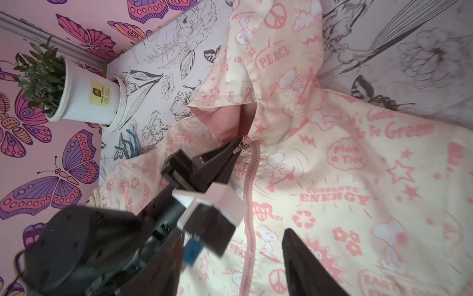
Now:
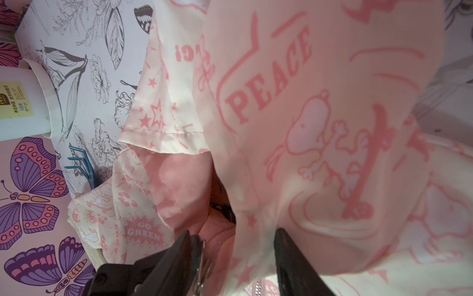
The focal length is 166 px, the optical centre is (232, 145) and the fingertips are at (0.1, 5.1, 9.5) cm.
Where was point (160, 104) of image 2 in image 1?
[216, 86]
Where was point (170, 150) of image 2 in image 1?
[219, 105]
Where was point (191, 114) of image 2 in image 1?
[234, 86]
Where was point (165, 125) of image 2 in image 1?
[220, 92]
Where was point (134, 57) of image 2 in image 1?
[197, 73]
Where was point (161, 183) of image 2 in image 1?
[214, 122]
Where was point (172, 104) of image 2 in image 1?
[226, 82]
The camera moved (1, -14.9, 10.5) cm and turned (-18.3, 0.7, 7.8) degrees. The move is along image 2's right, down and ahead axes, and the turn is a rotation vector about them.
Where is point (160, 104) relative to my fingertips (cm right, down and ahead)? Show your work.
Match in image 1: (216, 86)
Lens distortion: small, but non-square pixels can throw off triangulation
Depth ≈ 13.8 cm
Right of the camera ≈ -6.0 cm
Down from the camera ≈ -3.2 cm
Offset = (right, down, depth) - fingertips = (-6.0, -3.2, 13.8) - (0.1, 5.1, 9.5) = (-6.1, -8.3, 4.3) cm
Would closing now pinch that exact spot? no
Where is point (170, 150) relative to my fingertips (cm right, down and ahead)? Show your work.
Match in image 1: (219, 105)
Lens distortion: small
With the camera's turn undone = (219, 105) rotated by (18.3, -0.7, -7.8) degrees = (205, 45)
Shift in y = 45 - 150 = -105 px
Pixels from centre = 45 - 145 = -100 px
Depth = (focal length · move down - pixels from centre · move ahead) / shift = (166 · (-14.9) - (-100) · 10.5) / (-105) = (-2473.4 - (-1050)) / (-105) = -1423.4 / (-105) = 13.6 cm
Right of the camera = (x - centre x) · depth / focal length = (170 - 232) · 13.6 / 166 = -5.1 cm
Down from the camera = (y - centre y) · depth / focal length = (150 - 145) · 13.6 / 166 = 0.4 cm
Offset = (right, down, depth) - fingertips = (-5.1, 0.4, 13.6) - (0.1, 5.1, 9.5) = (-5.2, -4.7, 4.1) cm
Would closing now pinch that exact spot? no
